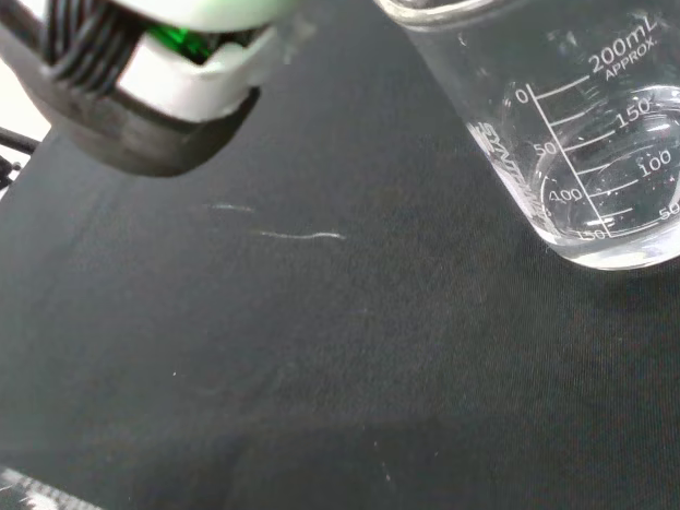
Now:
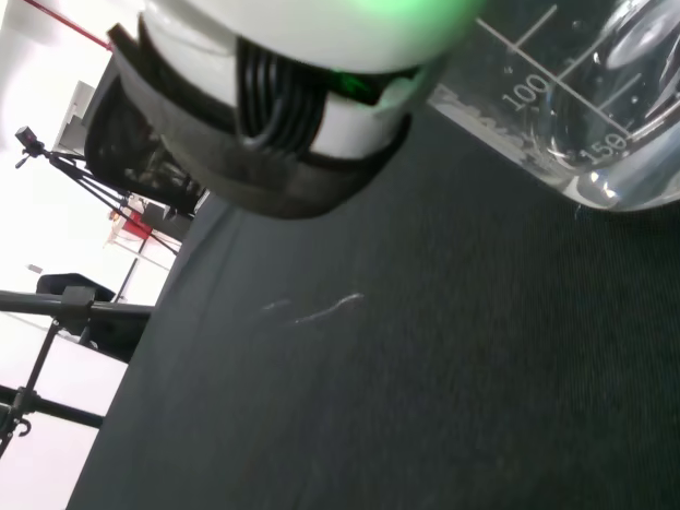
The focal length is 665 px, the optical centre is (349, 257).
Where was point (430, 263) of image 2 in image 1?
[416, 236]
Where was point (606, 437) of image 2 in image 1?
[540, 398]
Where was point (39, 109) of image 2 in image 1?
out of view
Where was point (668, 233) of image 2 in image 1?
[606, 287]
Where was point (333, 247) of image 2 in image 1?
[311, 181]
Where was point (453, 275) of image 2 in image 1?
[436, 254]
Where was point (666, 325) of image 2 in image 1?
[592, 344]
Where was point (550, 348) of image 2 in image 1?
[510, 333]
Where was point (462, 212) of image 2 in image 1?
[450, 207]
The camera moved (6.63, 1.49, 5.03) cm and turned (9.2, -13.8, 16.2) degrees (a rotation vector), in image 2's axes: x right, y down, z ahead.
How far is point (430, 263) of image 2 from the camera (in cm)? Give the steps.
In image 1: (416, 236)
Lens distortion: small
Corrected for the turn = (416, 236) rotated by (-9.2, 13.8, -16.2) degrees = (590, 301)
Parallax in x = 590 - 430 = 160 px
Pixels from centre = 590 - 349 = 241 px
Depth = (focal length · move right - pixels from centre · move ahead) / parallax = (665 · 6.63 - 241 · 5.03) / 160 = (4408.95 - 1212.23) / 160 = 3196.72 / 160 = 20.0 cm
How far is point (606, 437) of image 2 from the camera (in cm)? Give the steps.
In image 1: (540, 398)
Lens distortion: small
Corrected for the turn = (540, 398) rotated by (-9.2, 13.8, -16.2) degrees = (798, 442)
Parallax in x = 798 - 606 = 192 px
Pixels from centre = 798 - 349 = 449 px
Depth = (focal length · move right - pixels from centre · move ahead) / parallax = (665 · 6.63 - 449 · 5.03) / 192 = (4408.95 - 2258.47) / 192 = 2150.48 / 192 = 11.2 cm
